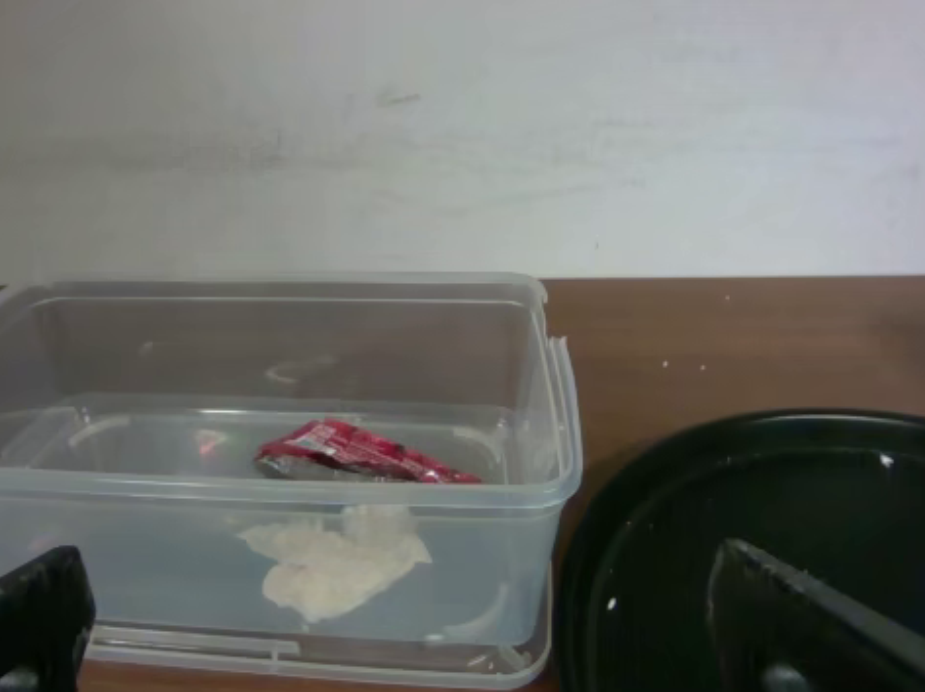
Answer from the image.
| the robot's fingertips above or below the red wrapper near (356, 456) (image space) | below |
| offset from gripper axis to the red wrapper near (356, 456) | 26 millimetres to the left, then 135 millimetres down |
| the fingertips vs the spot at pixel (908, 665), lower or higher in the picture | higher |
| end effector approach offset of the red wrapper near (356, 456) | 222 millimetres |
